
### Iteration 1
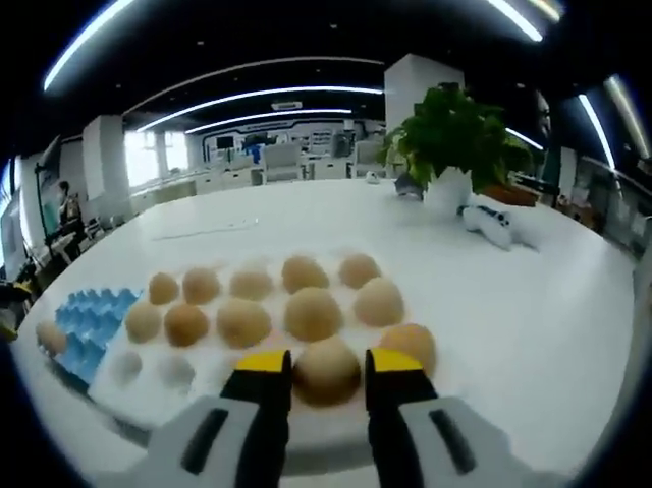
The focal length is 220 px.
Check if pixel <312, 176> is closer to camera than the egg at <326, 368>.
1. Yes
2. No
2
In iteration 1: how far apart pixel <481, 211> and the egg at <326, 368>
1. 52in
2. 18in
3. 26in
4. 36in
2
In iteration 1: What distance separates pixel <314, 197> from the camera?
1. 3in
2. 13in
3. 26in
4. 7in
3

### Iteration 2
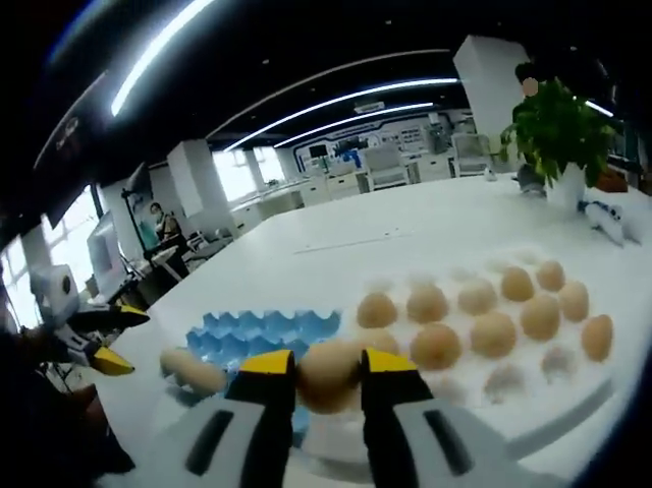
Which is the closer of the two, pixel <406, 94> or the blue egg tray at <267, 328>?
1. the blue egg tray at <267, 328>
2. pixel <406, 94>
1
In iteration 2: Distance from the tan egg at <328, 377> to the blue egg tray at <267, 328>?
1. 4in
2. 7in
2

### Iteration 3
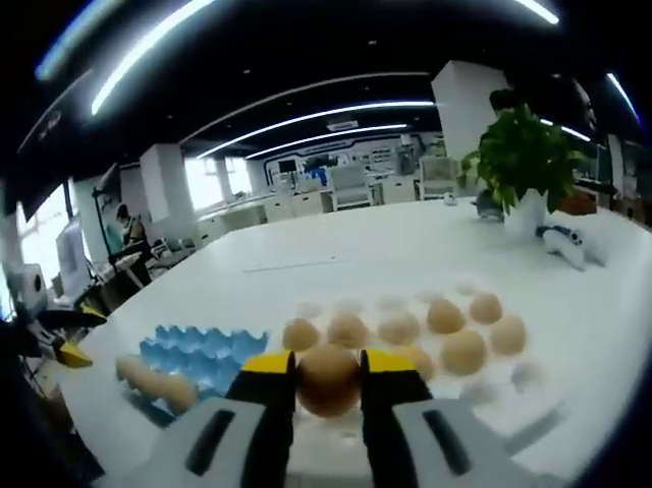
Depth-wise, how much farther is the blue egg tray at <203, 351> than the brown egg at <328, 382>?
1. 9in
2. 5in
2
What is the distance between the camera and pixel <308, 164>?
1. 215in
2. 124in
1

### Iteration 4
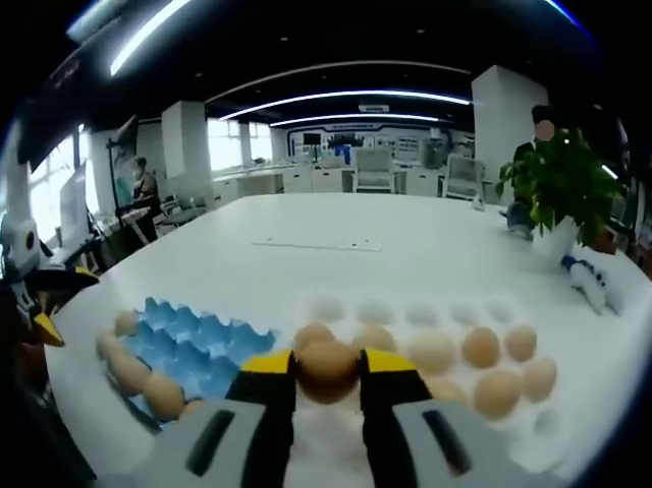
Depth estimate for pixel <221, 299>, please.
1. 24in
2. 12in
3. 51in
2

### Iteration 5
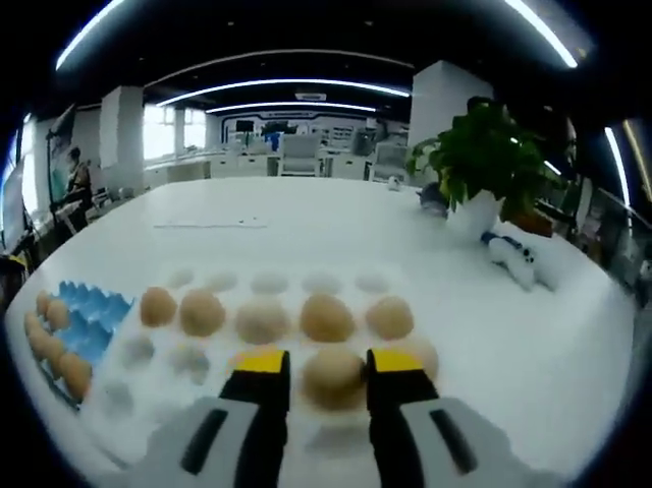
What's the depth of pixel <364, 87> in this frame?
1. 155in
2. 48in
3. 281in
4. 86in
1
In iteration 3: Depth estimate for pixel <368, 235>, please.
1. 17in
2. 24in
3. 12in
2
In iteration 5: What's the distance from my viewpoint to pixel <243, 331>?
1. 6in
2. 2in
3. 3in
1
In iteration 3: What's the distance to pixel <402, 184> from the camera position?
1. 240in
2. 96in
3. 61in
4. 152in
2
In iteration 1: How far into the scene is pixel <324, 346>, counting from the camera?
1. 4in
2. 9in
1
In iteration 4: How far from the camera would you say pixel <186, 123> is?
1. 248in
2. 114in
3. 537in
2
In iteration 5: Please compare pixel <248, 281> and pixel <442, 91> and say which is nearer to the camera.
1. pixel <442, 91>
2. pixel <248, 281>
2
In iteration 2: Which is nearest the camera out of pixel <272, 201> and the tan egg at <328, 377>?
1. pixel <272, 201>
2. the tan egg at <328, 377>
2
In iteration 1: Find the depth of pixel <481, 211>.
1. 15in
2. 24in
1
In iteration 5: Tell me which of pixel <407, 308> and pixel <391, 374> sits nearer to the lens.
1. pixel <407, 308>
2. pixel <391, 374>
2
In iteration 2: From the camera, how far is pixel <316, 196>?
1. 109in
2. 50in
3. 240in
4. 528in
1
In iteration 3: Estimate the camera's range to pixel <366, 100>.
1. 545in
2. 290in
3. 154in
3
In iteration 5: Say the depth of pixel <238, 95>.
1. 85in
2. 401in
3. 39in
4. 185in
4
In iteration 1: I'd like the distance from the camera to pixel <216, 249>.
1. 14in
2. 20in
1
